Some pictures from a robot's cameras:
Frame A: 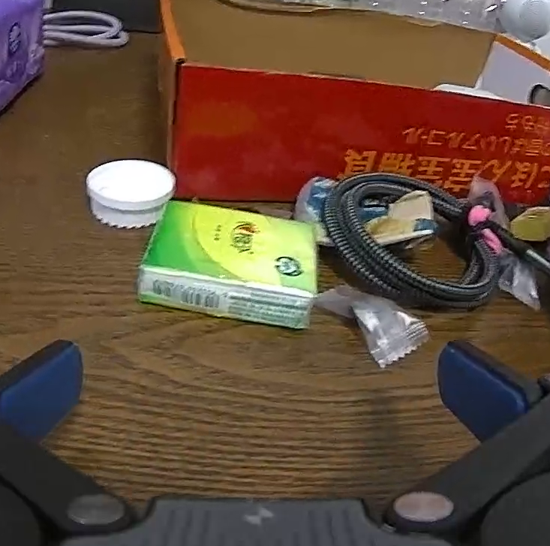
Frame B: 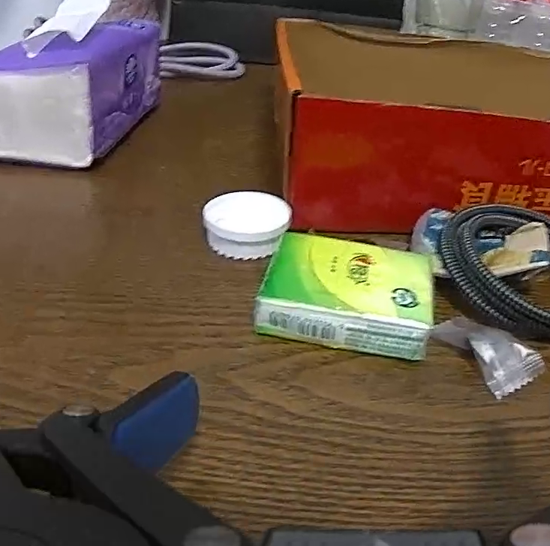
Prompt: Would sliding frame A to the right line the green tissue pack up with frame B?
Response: yes

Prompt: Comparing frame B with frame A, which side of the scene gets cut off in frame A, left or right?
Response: left

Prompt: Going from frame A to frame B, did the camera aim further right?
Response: no

